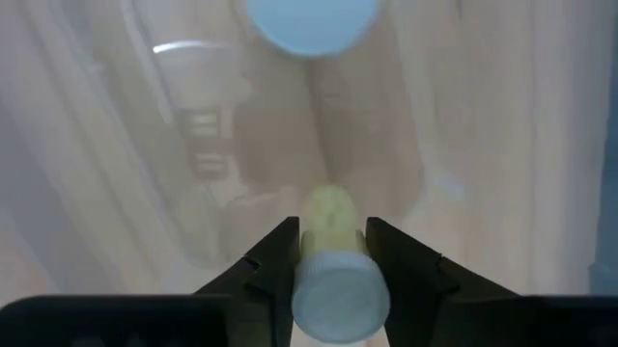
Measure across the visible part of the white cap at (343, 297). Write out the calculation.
Real span ≈ 2.3 cm
Edges: (293, 295), (389, 300)
Span in the image = √((389 − 293)² + (300 − 295)²) = 96 px
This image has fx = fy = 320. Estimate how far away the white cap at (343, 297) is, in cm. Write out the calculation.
Depth = focal length × real span ÷ span in the image = 320 × 2.3 ÷ 96 = 7.7 cm
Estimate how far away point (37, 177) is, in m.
0.132
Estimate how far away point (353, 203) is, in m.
0.147
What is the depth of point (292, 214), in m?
0.147
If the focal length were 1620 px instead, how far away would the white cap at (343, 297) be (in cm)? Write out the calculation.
Depth = focal length × real span ÷ span in the image = 1620 × 2.3 ÷ 96 = 38.8 cm
